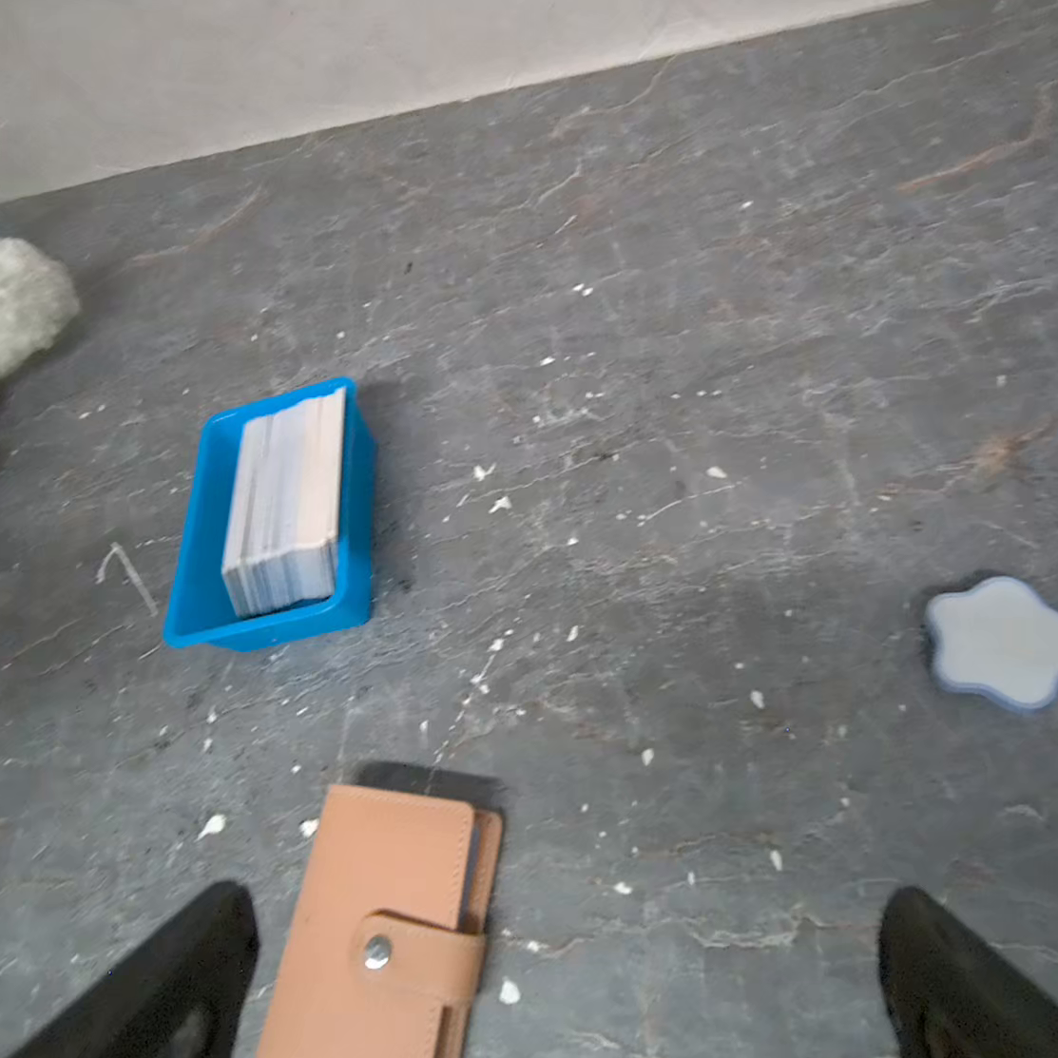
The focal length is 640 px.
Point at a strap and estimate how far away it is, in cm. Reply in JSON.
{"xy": [433, 959], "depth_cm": 23.5}
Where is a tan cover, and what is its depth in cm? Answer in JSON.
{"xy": [364, 1030], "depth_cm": 23.3}
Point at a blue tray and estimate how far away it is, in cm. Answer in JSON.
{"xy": [200, 618], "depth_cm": 31.7}
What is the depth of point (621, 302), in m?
0.38
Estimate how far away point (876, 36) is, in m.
0.42
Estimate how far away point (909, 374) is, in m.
0.31
